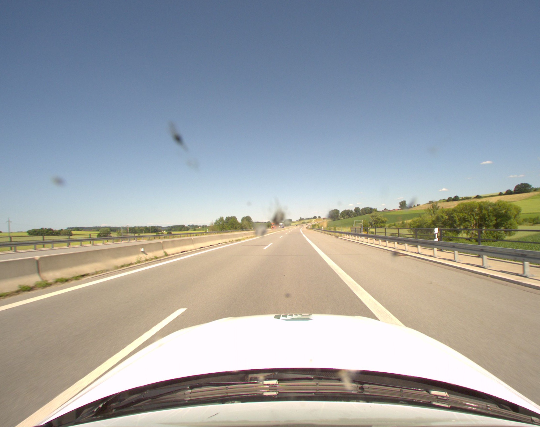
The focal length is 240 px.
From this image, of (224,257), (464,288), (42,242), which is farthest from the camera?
(42,242)

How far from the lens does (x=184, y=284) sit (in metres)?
6.55

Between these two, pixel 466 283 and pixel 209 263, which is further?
pixel 209 263

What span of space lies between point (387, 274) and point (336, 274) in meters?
1.57

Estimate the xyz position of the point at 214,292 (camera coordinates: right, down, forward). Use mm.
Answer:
(-1277, 1844, 5613)

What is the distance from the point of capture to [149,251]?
11.8 m

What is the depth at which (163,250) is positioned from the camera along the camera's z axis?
42.5 ft

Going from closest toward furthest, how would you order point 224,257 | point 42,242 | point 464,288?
point 464,288 → point 224,257 → point 42,242

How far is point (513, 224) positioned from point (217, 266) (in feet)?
304

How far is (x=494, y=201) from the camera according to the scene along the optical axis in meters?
68.5

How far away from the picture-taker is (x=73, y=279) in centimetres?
758

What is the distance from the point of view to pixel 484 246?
6.84m

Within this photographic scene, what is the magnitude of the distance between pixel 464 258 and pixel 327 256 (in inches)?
221

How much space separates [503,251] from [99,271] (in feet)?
42.5

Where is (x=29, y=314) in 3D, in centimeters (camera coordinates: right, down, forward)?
(-432, 182, 458)

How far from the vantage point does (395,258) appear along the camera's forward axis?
10.2 metres

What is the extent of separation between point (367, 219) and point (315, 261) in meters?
34.1

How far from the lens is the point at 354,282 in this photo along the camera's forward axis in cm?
603

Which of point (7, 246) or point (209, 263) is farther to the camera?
point (7, 246)

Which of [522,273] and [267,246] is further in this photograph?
[267,246]

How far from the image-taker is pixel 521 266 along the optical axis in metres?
6.53

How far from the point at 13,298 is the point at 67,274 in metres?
1.68

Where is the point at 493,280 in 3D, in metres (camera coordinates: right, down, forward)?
(5.96, 1.76, 5.68)
